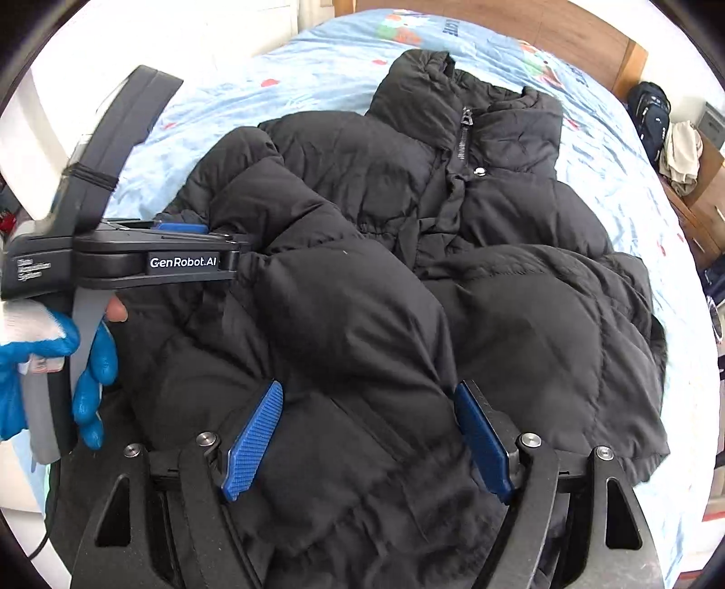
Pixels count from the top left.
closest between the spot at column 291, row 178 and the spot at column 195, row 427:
the spot at column 195, row 427
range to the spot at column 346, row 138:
0.245 m
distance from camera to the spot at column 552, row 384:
0.114 m
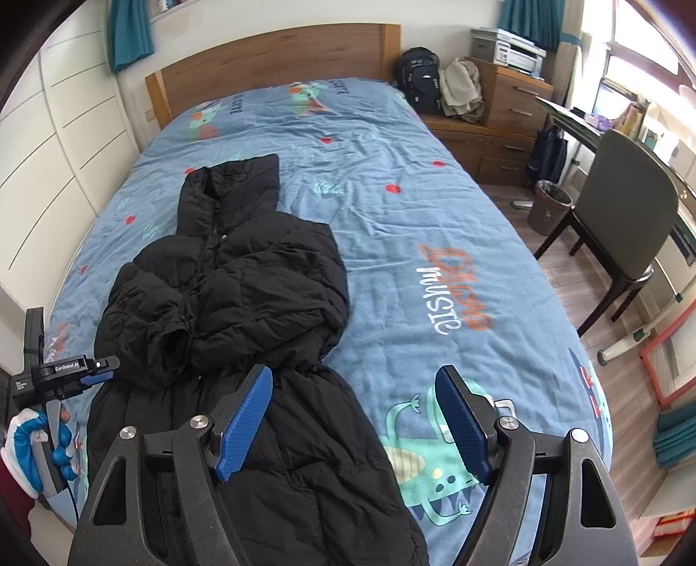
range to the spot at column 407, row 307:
0.459 m
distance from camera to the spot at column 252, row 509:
0.228 m
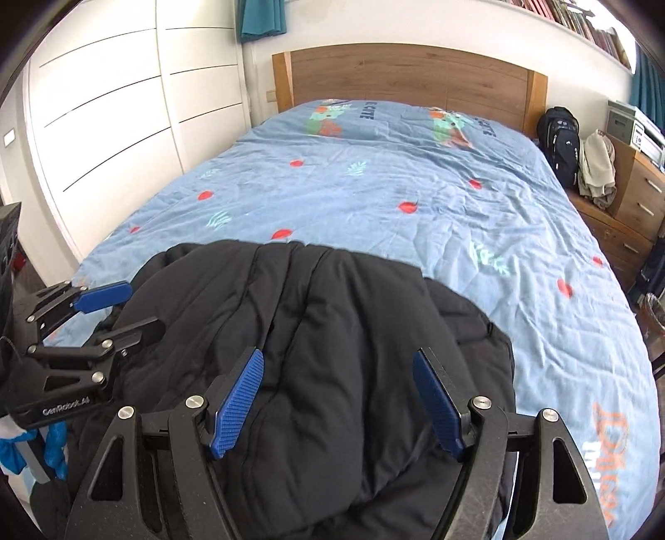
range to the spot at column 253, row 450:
0.138 m
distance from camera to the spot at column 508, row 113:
0.903 m
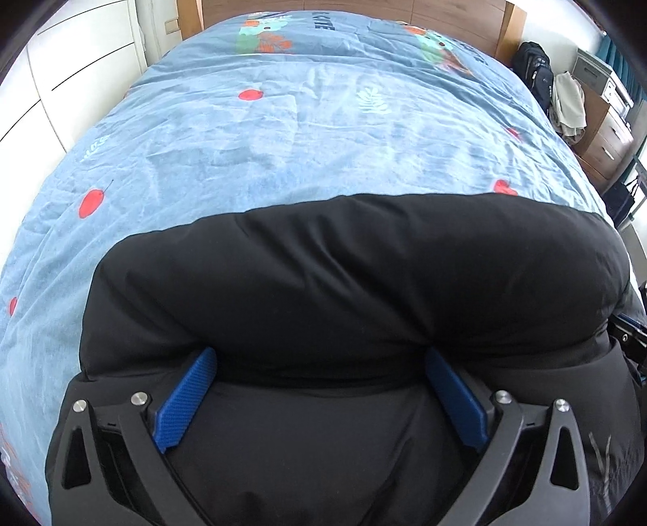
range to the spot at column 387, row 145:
0.259 m
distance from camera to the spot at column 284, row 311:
0.091 m
